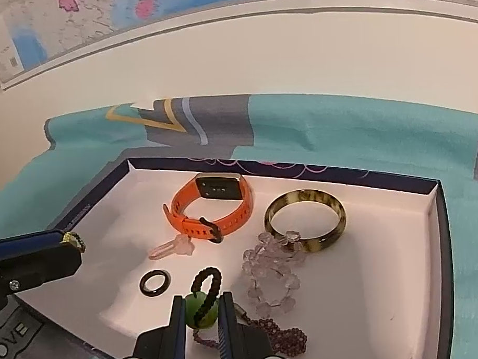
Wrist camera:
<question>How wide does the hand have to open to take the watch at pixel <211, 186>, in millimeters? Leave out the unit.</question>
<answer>68</answer>
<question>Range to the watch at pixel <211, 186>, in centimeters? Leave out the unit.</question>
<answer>27.3</answer>
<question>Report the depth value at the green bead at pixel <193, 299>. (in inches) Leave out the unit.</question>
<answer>4.9</answer>
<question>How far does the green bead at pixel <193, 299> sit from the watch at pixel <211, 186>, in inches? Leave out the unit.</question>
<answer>6.4</answer>
